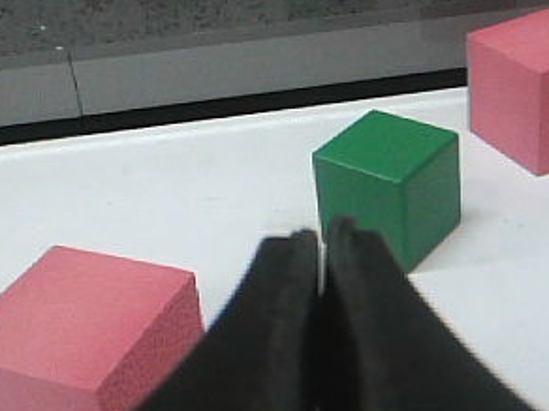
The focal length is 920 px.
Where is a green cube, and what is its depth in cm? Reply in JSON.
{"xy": [386, 173], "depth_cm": 39.4}
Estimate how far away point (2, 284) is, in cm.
43.4
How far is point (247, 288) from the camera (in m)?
0.10
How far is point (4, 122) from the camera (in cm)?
56.0
